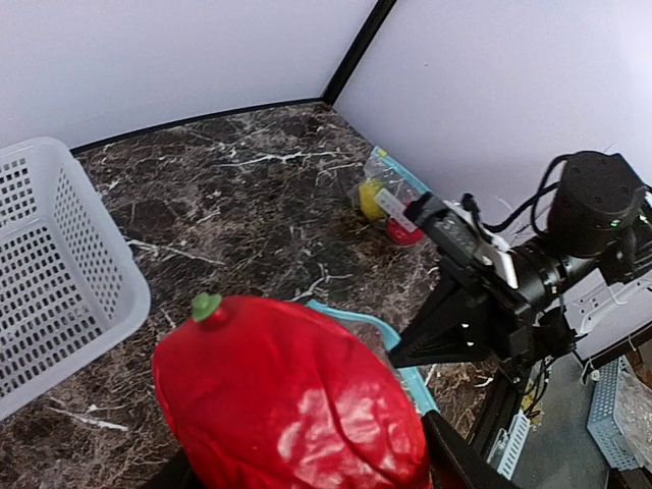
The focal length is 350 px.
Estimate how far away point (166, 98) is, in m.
0.53
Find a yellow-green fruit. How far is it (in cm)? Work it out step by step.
Location: (370, 187)
Endpoints: (369, 179), (373, 220)
Apparent size = sqrt((373 - 369)**2 + (220 - 179)**2) = 41 px
Real size ~ 7.1 cm
Distance = focal length * real size / apparent size = 350 * 7.1 / 41 = 60.6 cm
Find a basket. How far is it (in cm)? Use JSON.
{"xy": [73, 285], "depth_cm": 33.1}
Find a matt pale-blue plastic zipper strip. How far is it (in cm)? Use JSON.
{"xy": [422, 396], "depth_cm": 26.4}
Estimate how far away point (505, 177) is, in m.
0.71
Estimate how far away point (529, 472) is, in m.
0.44
